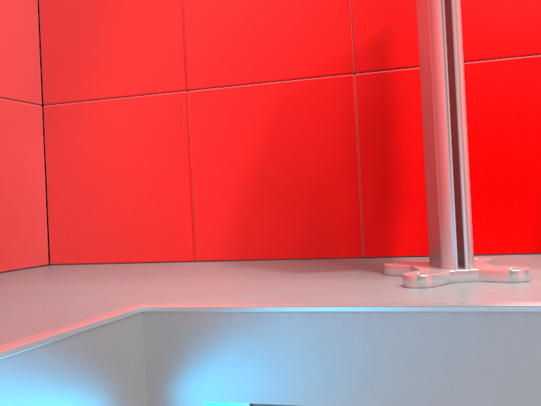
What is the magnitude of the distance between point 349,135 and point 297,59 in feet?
0.86

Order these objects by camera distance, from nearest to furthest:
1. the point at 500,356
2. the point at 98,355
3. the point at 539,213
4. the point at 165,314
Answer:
the point at 500,356, the point at 98,355, the point at 165,314, the point at 539,213

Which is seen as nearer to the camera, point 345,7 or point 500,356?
point 500,356

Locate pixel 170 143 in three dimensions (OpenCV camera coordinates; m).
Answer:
(-0.29, -0.18, 1.98)

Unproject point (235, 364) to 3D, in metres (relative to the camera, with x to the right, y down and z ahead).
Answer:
(-0.05, 0.25, 1.06)

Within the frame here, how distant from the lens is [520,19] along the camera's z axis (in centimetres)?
163

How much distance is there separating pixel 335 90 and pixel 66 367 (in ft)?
3.68

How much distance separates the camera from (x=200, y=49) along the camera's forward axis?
194cm

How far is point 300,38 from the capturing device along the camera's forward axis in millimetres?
1834

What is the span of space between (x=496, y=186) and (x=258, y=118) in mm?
676

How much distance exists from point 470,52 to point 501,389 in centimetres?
102

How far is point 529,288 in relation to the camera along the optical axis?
3.53 feet

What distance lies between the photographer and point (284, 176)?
186 cm

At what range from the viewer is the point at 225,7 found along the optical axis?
191 cm

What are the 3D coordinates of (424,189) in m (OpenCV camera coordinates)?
(0.40, -0.04, 1.72)

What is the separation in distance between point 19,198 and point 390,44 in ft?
3.82

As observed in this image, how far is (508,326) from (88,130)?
1.51 meters

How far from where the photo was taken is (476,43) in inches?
65.9

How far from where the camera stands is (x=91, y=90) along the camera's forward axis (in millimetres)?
2066

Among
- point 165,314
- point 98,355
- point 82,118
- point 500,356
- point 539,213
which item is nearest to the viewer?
point 500,356

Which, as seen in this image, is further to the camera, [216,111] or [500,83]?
[216,111]

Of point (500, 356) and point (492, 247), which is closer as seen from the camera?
point (500, 356)

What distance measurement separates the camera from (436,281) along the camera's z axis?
3.79ft
